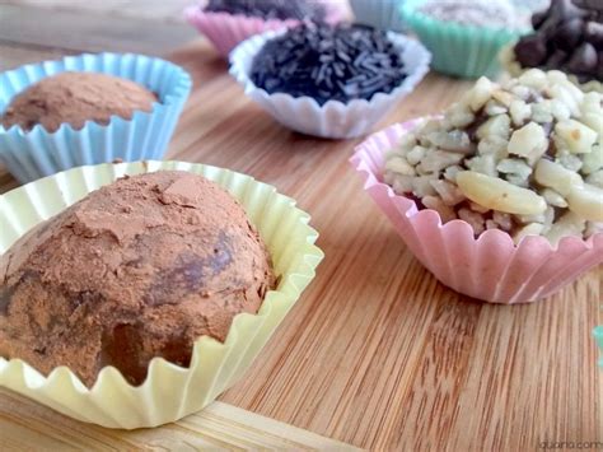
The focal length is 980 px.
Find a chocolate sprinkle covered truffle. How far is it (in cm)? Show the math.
Pixel: (330, 63)
Endpoints: (252, 65), (402, 61)
Span in the image = sqrt((402 - 252)^2 + (65 - 61)^2) = 150 px
Real span: about 3.3 cm
Distance from the camera = focal length * real span / span in the image = 980 * 3.3 / 150 = 21.6 cm
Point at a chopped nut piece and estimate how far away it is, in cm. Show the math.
Pixel: (499, 194)
Endpoints: (457, 180), (545, 209)
Span in the image = sqrt((545 - 457)^2 + (209 - 180)^2) = 93 px
Real span: about 1.5 cm
Distance from the camera = focal length * real span / span in the image = 980 * 1.5 / 93 = 15.8 cm
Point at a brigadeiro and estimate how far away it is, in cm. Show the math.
Pixel: (330, 74)
Endpoints: (235, 77), (426, 71)
Span in the image = sqrt((426 - 235)^2 + (77 - 71)^2) = 191 px
Real span: about 4.2 cm
Distance from the camera = focal length * real span / span in the image = 980 * 4.2 / 191 = 21.5 cm
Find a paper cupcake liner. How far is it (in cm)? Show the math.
Pixel: (332, 110)
Endpoints: (246, 92), (408, 92)
Span in the image = 408 - 246 = 162 px
Real span: about 3.6 cm
Distance from the camera = focal length * real span / span in the image = 980 * 3.6 / 162 = 21.8 cm
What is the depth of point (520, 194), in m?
0.160
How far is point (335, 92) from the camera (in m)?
0.212
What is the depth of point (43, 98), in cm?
19.4
